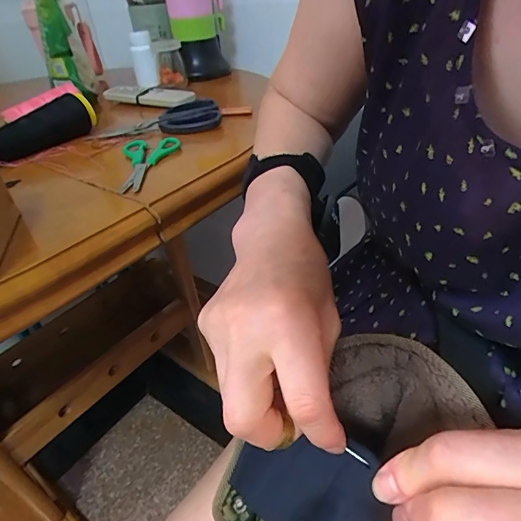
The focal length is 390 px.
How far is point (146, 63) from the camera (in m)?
0.642
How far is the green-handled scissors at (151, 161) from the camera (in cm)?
41.6
